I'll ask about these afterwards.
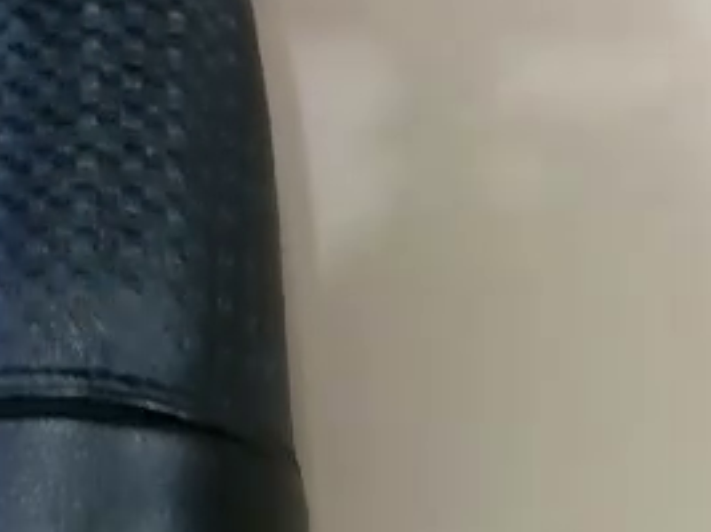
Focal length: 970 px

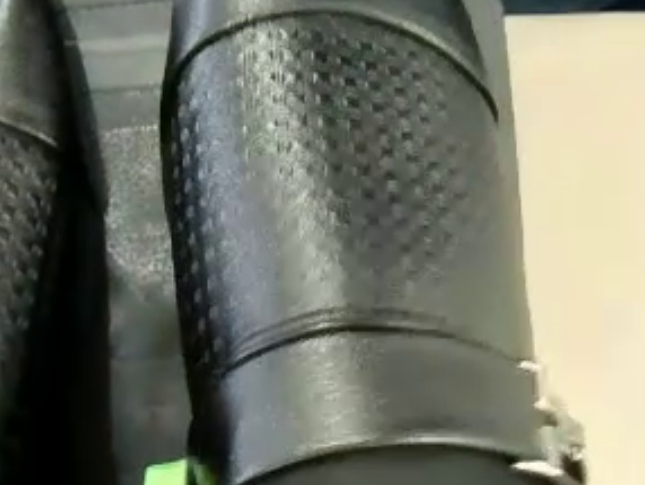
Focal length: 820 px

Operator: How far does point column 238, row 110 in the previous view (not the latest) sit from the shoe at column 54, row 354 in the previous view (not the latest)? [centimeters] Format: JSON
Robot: {"estimate_cm": 4.7}
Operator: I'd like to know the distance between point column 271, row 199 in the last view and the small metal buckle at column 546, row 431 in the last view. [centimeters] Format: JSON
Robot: {"estimate_cm": 5.9}
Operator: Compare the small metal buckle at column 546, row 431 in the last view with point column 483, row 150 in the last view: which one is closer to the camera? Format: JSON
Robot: {"estimate": "small metal buckle at column 546, row 431 in the last view"}
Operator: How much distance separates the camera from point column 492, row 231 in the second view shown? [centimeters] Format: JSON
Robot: {"estimate_cm": 14.2}
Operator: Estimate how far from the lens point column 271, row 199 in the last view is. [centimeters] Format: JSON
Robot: {"estimate_cm": 13.6}
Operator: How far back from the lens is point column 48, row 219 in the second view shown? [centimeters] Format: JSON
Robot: {"estimate_cm": 17.2}
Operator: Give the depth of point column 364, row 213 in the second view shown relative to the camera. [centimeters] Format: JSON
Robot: {"estimate_cm": 13.4}
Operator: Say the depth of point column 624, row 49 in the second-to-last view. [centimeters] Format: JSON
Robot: {"estimate_cm": 17.4}
